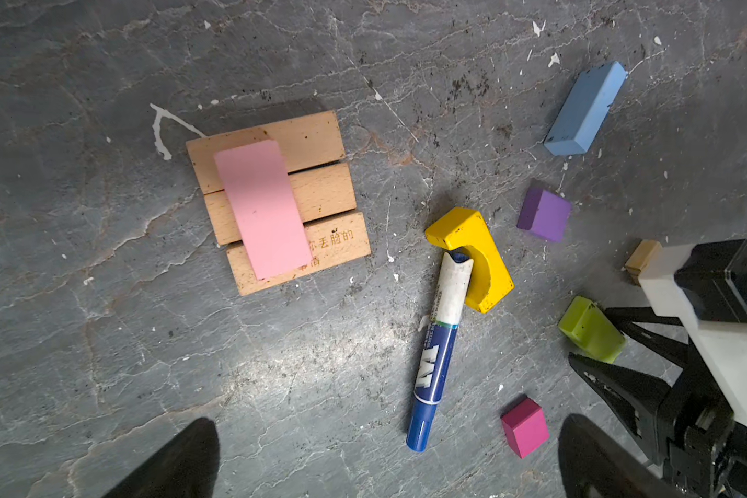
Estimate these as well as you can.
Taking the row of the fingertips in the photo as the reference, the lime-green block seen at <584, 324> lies above it.
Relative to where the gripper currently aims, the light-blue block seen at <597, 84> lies 146 millimeters right and 69 millimeters up.
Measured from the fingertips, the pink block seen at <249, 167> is 126 millimeters away.
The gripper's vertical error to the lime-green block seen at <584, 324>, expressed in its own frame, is 96 millimeters down.
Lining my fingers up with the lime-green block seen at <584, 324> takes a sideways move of 159 millimeters right.
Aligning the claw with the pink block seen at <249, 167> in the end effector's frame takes 64 millimeters left and 42 millimeters up.
